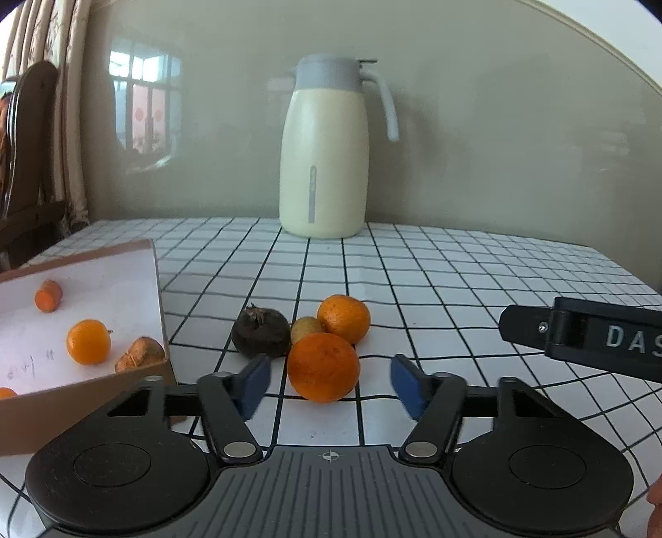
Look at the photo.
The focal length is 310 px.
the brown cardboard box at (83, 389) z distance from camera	10.9 cm
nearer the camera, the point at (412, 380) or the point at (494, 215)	the point at (412, 380)
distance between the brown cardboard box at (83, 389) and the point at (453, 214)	60.6 cm
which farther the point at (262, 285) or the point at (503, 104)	the point at (503, 104)
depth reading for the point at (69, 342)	15.7 cm
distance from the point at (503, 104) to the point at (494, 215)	23.4 cm
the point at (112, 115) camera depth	45.6 cm
